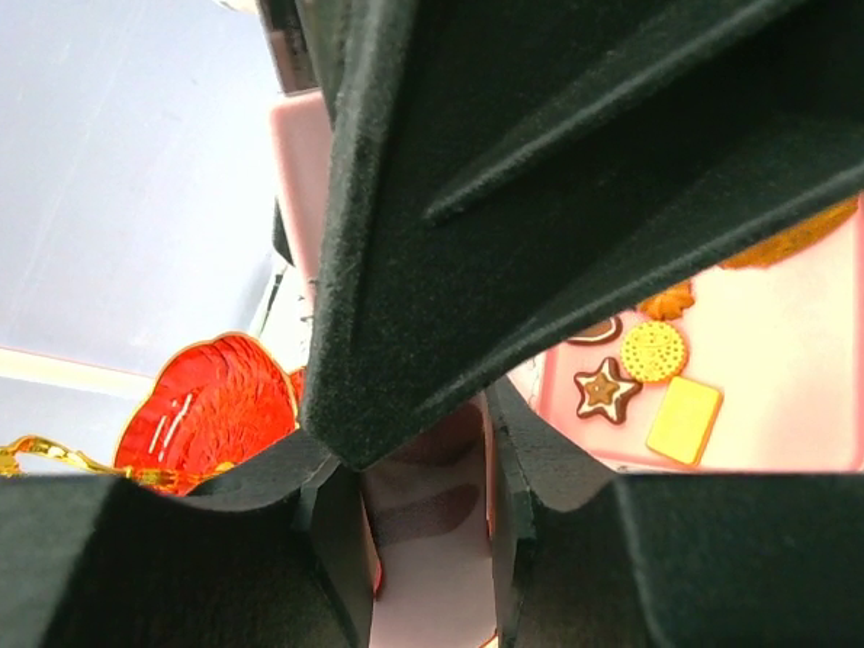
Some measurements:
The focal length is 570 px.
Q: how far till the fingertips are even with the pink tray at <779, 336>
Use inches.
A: Estimated 6.0 in.
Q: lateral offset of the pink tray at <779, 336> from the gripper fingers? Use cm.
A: 22.5 cm right.
